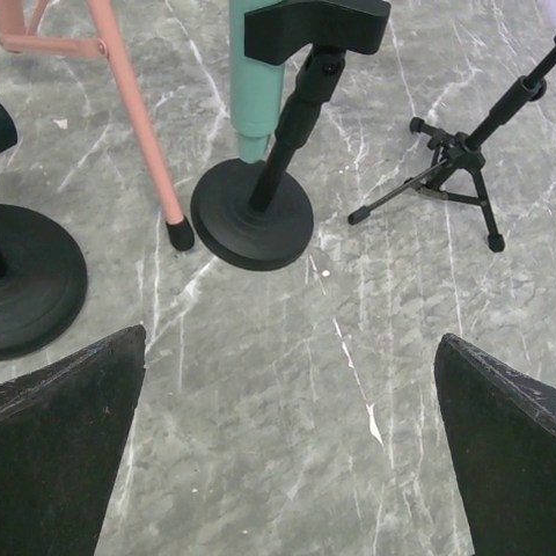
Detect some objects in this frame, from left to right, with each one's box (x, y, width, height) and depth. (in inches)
black round base stand: [191, 159, 123, 112]; 16.5 in
black tripod stand: [191, 0, 199, 271]; 16.9 in
teal plastic tube: [229, 0, 56, 163]; 11.5 in

